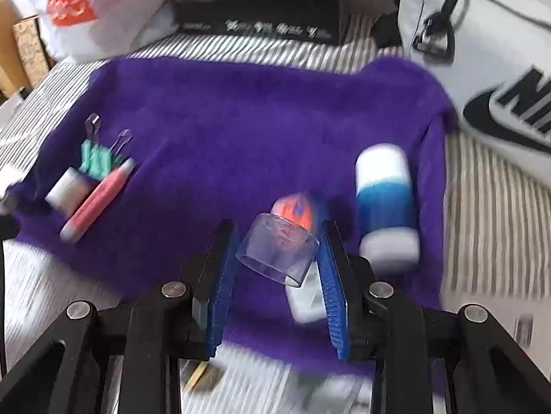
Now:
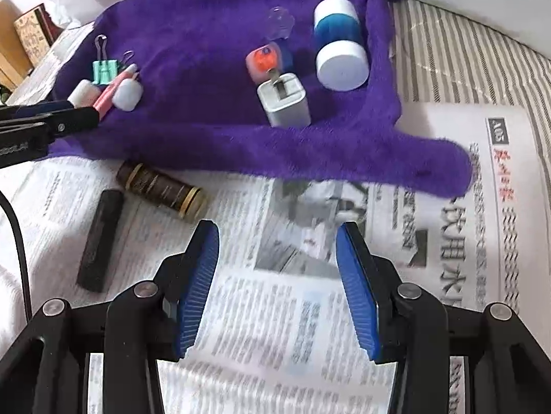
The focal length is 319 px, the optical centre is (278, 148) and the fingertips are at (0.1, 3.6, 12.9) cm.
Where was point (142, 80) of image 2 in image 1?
[142, 185]
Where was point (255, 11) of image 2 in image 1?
[285, 118]
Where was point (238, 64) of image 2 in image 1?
[261, 196]
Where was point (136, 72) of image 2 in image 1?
[134, 172]
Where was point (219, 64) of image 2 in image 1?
[238, 191]
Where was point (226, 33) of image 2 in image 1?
[248, 142]
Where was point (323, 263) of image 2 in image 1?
out of view
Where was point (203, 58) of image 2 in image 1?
[218, 176]
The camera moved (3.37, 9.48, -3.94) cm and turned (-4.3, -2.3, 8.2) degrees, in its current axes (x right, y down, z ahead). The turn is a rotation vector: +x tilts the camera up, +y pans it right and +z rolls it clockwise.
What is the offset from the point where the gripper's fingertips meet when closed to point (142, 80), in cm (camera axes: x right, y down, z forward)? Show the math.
In image 1: (142, 185)
Lens distortion: too large to triangulate
Depth ≈ 28.9 cm
Right of the camera ≈ -13.3 cm
Down from the camera ≈ -6.6 cm
From the fingertips = (right, down, depth) - fingertips = (-13.3, -6.6, 28.9) - (0.1, 3.6, 12.9) = (-13.4, -10.2, 16.0) cm
Would closing now pinch that exact spot? no
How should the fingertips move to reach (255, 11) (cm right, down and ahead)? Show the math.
In image 1: (285, 118)
Lens distortion: too large to triangulate
Depth ≈ 30.7 cm
Right of the camera ≈ -2.4 cm
Down from the camera ≈ -14.1 cm
From the fingertips = (right, down, depth) - fingertips = (-2.4, -14.1, 30.7) - (0.1, 3.6, 12.9) = (-2.5, -17.7, 17.8) cm
Would closing now pinch that exact spot? no
